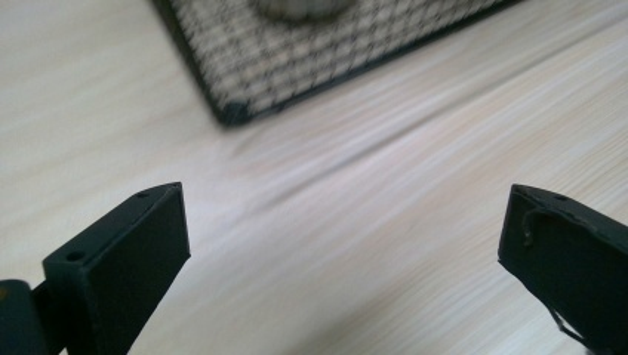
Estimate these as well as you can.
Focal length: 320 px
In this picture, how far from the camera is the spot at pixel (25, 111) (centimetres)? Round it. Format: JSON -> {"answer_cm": 21}
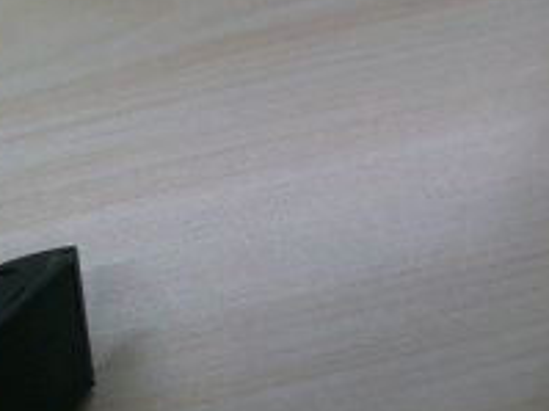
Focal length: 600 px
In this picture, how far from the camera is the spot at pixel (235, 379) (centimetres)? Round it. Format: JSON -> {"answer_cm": 9}
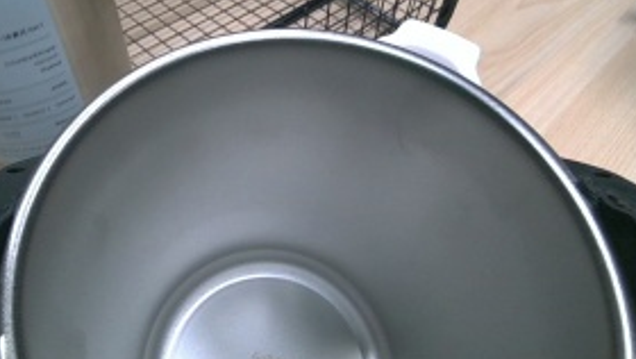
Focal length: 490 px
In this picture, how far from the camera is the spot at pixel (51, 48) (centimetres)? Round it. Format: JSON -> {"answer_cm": 17}
